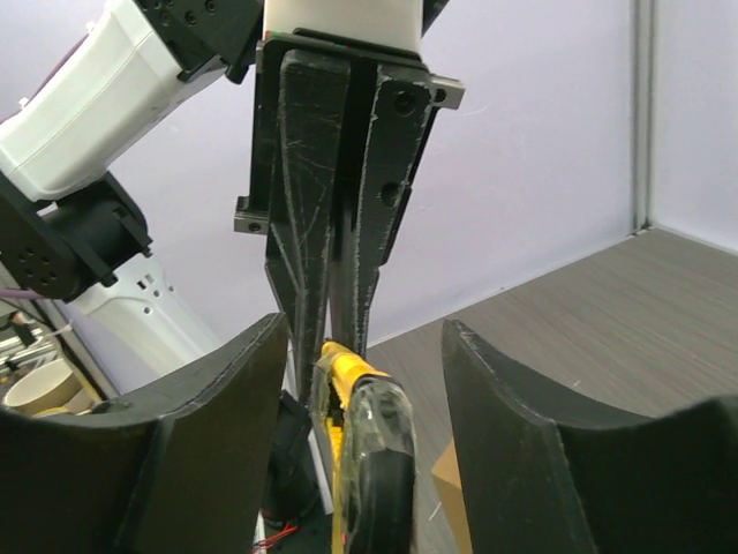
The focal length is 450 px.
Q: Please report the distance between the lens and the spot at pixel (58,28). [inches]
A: 20.8 in
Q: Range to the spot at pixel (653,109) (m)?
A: 0.779 m
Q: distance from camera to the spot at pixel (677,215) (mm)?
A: 813 mm
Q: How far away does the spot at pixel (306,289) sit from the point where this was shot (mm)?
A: 166 mm
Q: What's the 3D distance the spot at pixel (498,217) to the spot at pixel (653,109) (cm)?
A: 32.5 cm
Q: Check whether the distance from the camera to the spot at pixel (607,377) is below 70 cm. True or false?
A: true
